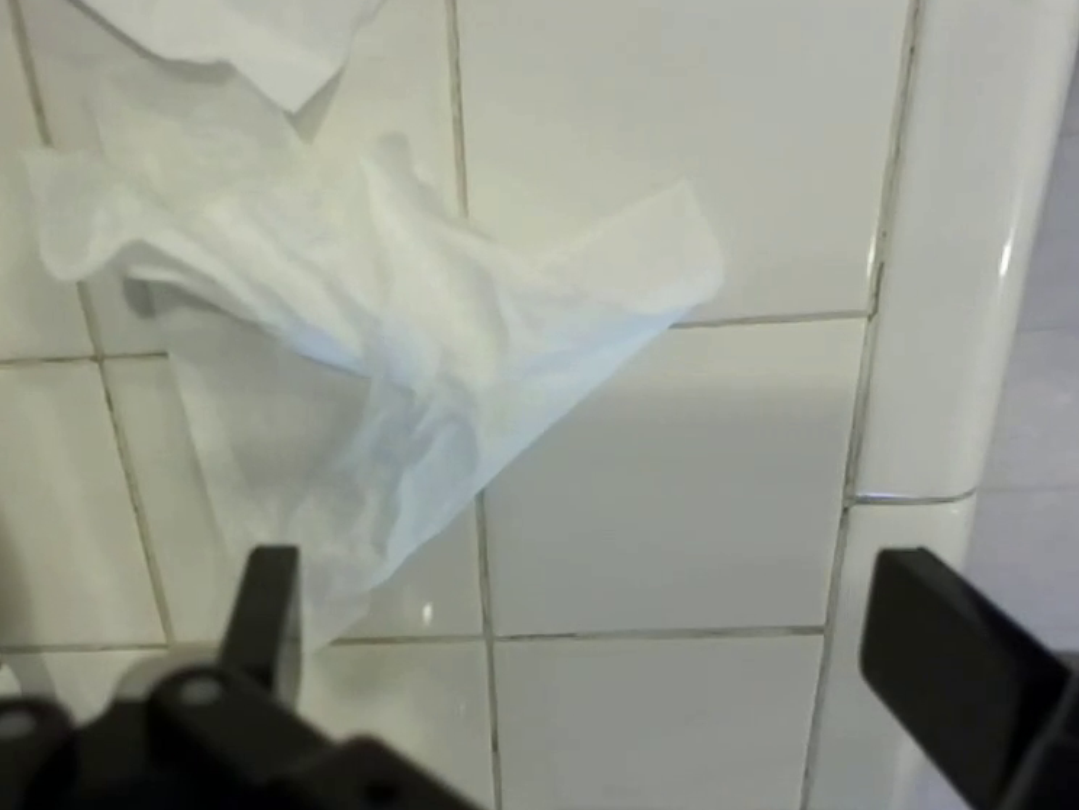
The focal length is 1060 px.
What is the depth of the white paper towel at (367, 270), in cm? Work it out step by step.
Real size ≈ 14.4 cm
Edge pixels: (194, 81), (526, 444)
Size in the image = sqrt((526 - 194)^2 + (444 - 81)^2) = 492 px
Distance from the camera = focal length * real size / size in the image = 1060 * 14.4 / 492 = 31.0 cm
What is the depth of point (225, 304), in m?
0.306
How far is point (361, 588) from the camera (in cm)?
36.2
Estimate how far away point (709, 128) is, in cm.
29.3
